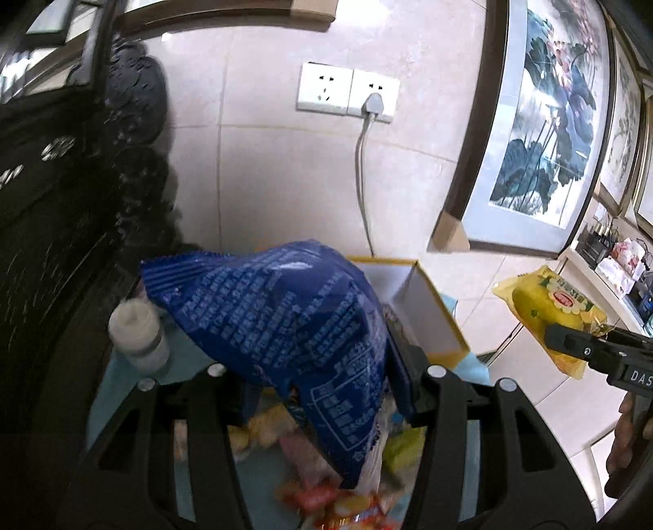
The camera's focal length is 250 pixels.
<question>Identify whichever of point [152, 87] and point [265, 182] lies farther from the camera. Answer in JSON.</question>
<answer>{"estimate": "point [265, 182]"}</answer>
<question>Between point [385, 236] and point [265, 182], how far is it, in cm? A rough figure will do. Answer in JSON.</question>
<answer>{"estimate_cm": 28}</answer>
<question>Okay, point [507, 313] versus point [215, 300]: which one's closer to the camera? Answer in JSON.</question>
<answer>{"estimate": "point [215, 300]"}</answer>
